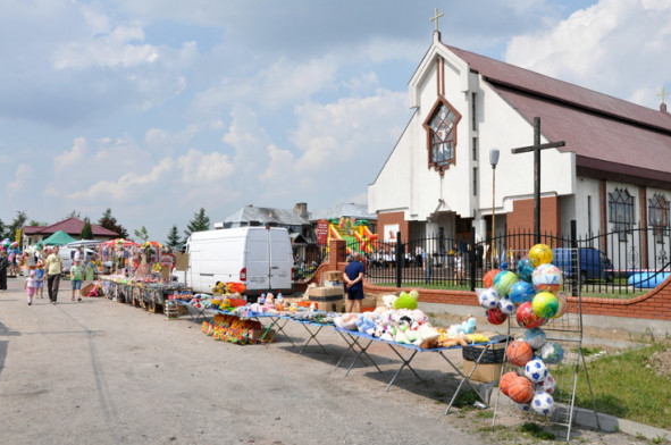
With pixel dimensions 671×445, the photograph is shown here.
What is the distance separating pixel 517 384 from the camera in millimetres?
5556

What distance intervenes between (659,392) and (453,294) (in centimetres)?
693

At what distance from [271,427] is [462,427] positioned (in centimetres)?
206

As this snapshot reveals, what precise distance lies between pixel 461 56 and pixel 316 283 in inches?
588

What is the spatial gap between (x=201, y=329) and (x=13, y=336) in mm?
4004

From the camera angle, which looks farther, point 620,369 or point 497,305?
point 620,369

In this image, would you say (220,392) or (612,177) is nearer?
(220,392)

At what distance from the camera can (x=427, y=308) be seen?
46.8ft

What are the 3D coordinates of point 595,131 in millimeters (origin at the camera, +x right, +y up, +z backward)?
(13800, 4851, -28665)

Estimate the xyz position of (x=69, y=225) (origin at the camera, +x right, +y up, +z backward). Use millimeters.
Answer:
(-35855, -388, -71919)

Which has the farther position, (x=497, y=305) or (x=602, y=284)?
(x=602, y=284)

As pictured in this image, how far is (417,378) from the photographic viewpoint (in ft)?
26.8

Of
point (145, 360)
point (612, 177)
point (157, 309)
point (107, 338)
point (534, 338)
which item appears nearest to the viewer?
point (534, 338)

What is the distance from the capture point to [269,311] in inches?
411

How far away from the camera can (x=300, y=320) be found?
9.54 m

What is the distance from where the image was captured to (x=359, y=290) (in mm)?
12821

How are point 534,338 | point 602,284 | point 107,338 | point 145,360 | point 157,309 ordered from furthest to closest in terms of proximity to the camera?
point 157,309
point 602,284
point 107,338
point 145,360
point 534,338

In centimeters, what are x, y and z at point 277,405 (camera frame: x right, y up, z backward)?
(-71, -224, -654)

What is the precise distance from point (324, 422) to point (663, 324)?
7329mm

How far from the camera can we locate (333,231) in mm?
36438

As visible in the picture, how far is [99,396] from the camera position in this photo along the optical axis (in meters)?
6.79

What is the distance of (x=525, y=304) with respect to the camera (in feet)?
19.0
